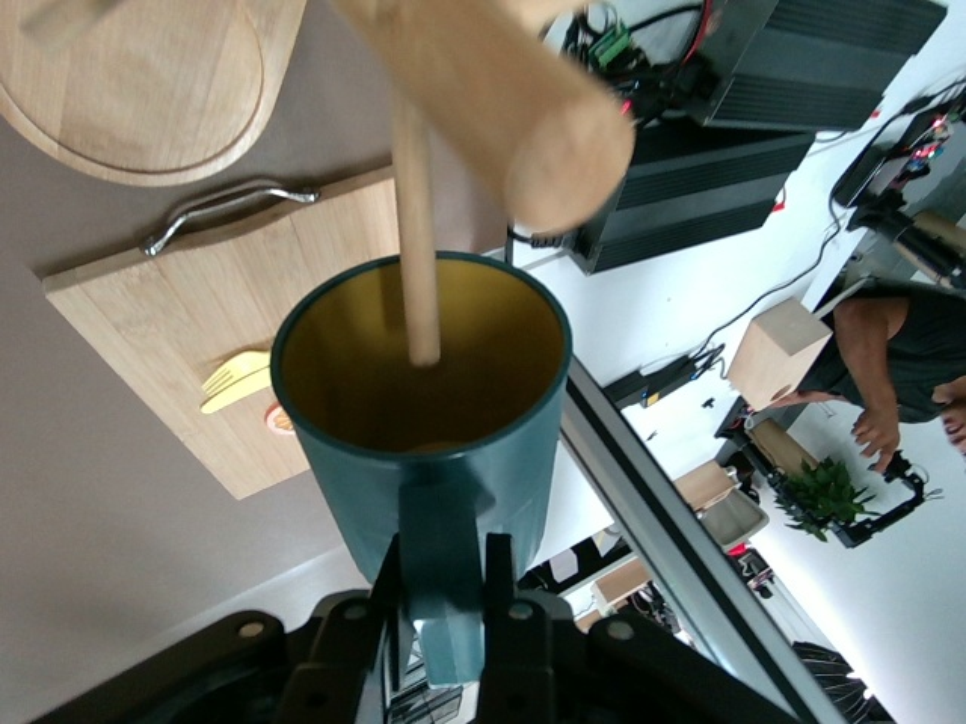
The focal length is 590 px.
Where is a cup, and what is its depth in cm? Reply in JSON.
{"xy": [421, 408], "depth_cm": 21.7}
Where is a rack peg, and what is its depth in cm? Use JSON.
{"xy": [415, 227], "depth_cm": 14.1}
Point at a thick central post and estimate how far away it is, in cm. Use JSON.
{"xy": [506, 92], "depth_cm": 8.7}
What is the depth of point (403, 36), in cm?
10.3
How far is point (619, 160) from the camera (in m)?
0.096
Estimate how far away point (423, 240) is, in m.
0.144
